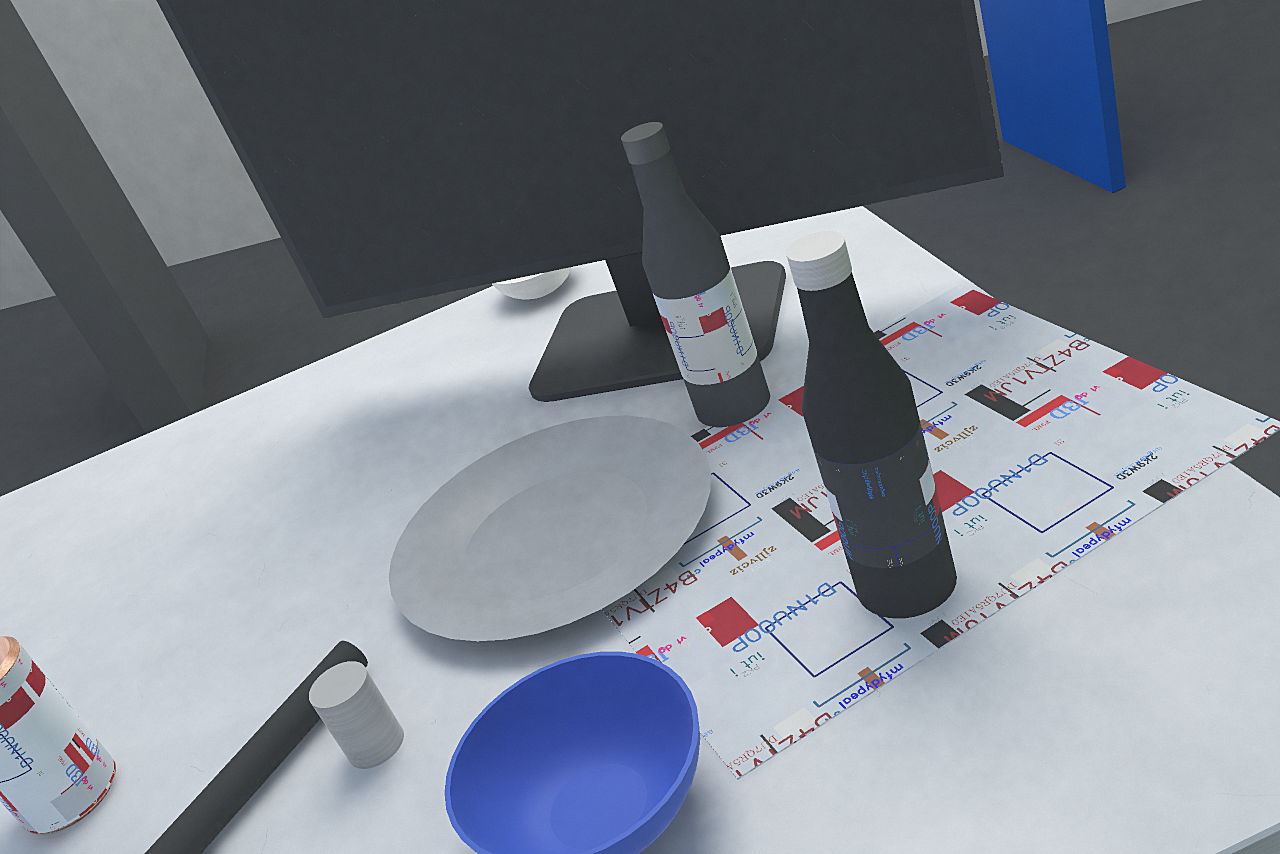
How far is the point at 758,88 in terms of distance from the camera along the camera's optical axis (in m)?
0.938

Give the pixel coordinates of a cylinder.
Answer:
[356, 714]

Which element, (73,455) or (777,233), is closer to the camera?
(777,233)

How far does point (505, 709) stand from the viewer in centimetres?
69.2

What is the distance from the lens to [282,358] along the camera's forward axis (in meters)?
3.235

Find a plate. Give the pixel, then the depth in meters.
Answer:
(550,528), 0.890 meters

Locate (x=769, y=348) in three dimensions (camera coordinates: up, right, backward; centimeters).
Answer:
(6.4, 10.6, -99.9)

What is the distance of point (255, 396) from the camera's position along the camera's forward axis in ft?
4.136

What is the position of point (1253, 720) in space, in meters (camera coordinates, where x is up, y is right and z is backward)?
(-0.140, 0.293, -0.583)

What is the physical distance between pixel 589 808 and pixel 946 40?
594 mm

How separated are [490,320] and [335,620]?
0.427 meters

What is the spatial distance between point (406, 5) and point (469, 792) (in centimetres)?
60.8

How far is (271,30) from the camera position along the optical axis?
3.232ft

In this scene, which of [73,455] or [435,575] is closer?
[435,575]

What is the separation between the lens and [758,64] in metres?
0.927

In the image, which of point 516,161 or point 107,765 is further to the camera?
point 516,161

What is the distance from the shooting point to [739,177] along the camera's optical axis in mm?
984

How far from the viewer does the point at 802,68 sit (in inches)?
36.30

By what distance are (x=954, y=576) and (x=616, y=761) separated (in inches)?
8.79
